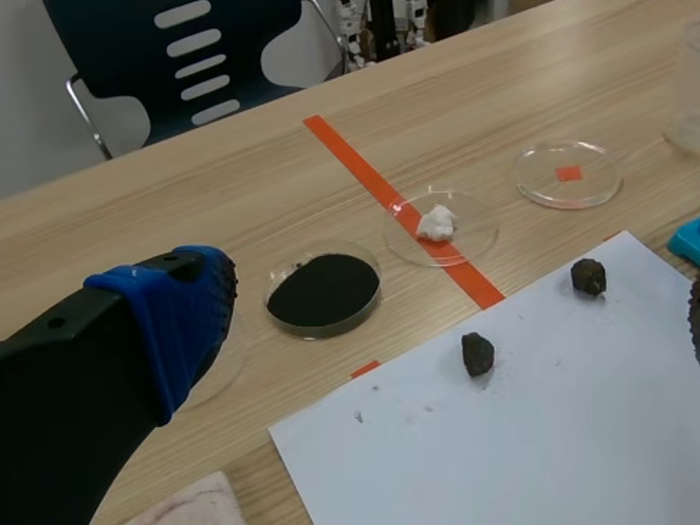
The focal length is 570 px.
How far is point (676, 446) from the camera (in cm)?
31.2
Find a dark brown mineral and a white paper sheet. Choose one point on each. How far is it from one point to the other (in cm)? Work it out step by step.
Dark brown mineral: pixel (477, 353), depth ≈ 34.9 cm
White paper sheet: pixel (590, 476), depth ≈ 30.5 cm
Gap in the image plane ≈ 8.2 cm
Depth gap = 34.9 - 30.5 = 4.4 cm
Total distance = sqrt(gap in the image plane^2 + depth gap^2) = sqrt(8.2^2 + 4.4^2) = 9.3 cm
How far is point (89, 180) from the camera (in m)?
0.558
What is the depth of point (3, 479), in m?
0.063
